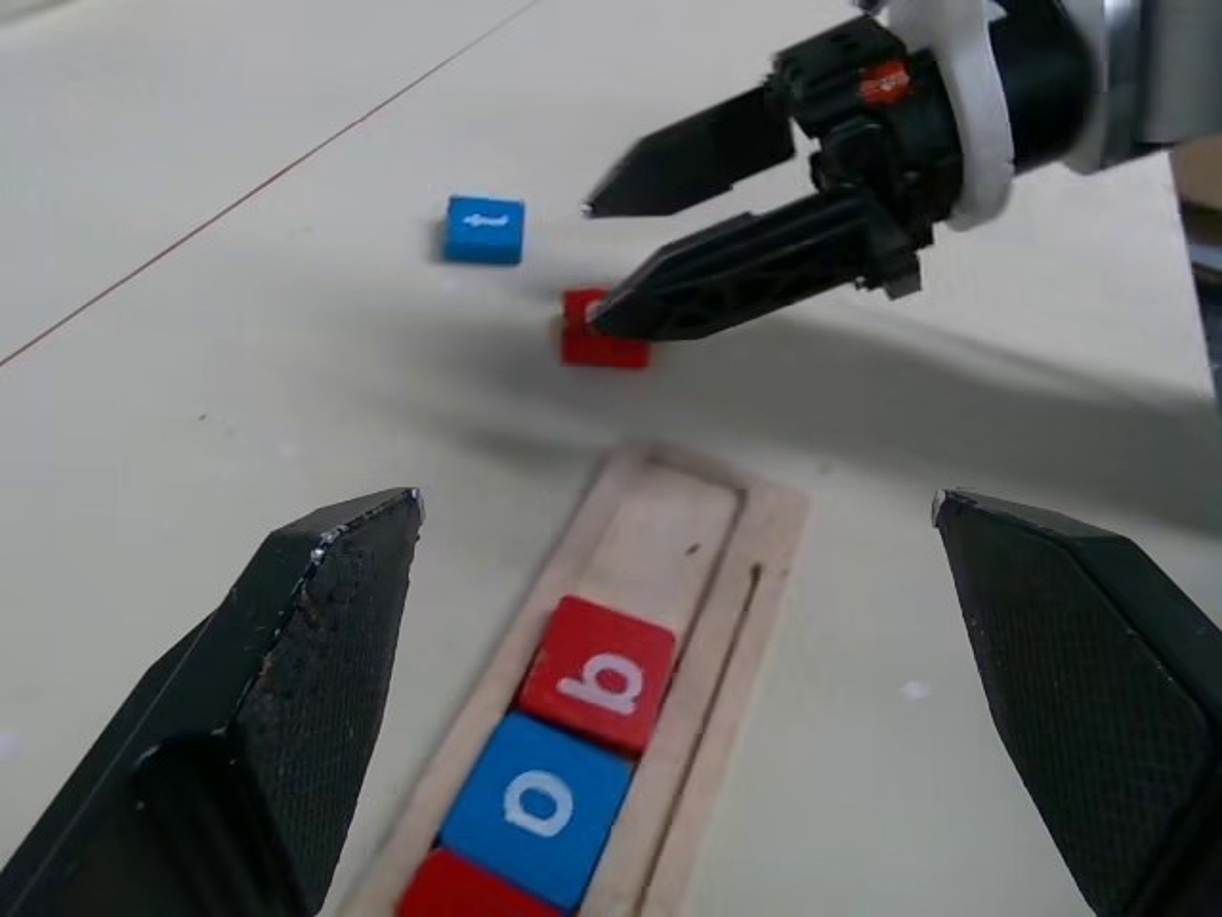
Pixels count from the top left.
The blue block at pixel x=531, y=816 lies at roughly 0.153 m from the camera.
For the blue block at pixel x=531, y=816, the width is 0.030 m.
